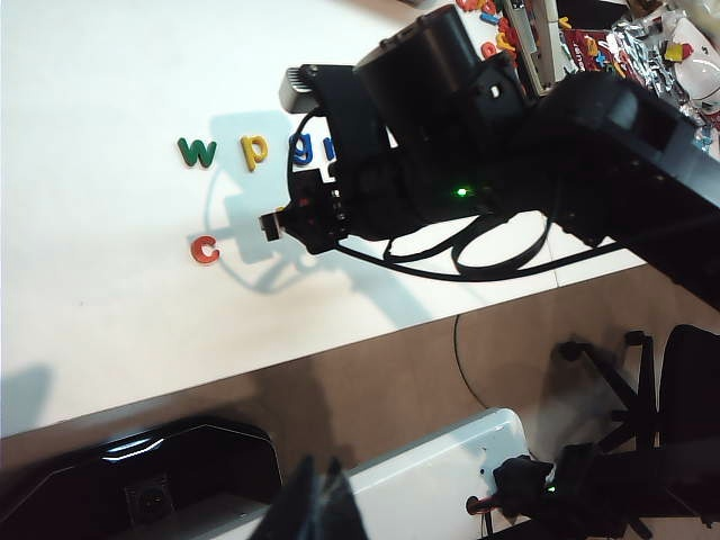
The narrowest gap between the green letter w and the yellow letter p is 2.7 centimeters.
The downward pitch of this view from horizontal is 57°.
